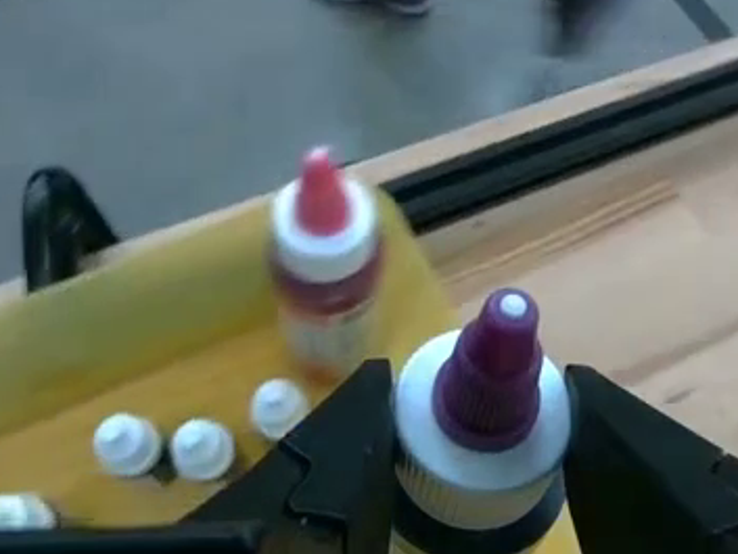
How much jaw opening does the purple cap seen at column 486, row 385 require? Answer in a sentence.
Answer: The estimated width of the purple cap seen at column 486, row 385 is 12 millimeters.
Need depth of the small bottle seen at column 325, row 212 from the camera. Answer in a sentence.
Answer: The range from the camera to the small bottle seen at column 325, row 212 is 176 millimeters.
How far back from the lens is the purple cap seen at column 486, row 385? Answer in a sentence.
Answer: From the lens, the purple cap seen at column 486, row 385 is about 86 millimeters away.
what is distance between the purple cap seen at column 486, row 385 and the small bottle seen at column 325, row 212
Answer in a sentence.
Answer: The vector from the purple cap seen at column 486, row 385 to the small bottle seen at column 325, row 212 has a length of 101 millimeters.
